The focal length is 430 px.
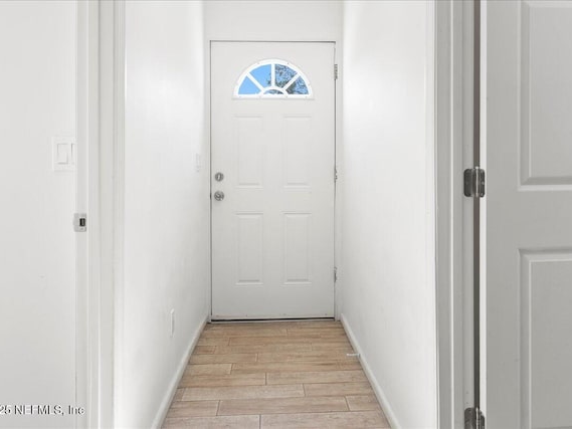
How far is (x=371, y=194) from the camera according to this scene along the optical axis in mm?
2262

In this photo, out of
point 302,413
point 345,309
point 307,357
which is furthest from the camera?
point 345,309

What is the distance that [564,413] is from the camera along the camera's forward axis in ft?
4.47

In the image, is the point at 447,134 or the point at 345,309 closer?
the point at 447,134

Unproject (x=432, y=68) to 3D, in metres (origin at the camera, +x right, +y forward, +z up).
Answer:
(0.46, 1.34, 0.46)

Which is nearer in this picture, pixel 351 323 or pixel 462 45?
pixel 462 45

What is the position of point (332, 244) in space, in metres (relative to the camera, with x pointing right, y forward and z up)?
(0.36, 3.32, -0.23)

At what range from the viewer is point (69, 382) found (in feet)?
5.22

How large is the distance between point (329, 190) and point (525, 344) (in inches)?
82.7

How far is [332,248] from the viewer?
332cm

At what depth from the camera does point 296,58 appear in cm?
326

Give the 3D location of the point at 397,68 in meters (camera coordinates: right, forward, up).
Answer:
(0.46, 1.75, 0.60)

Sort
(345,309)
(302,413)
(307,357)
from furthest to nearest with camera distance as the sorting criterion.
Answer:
(345,309), (307,357), (302,413)

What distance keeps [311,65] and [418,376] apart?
8.06ft

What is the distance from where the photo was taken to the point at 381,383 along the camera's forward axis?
2029 mm

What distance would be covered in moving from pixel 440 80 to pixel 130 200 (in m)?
1.08

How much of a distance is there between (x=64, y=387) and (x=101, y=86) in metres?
1.08

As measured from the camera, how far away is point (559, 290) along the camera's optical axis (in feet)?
4.45

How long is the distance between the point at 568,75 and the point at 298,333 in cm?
227

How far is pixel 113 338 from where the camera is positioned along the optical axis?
4.53ft

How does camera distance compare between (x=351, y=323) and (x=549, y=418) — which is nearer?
(x=549, y=418)

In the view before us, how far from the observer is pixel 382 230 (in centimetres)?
203

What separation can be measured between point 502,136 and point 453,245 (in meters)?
0.37
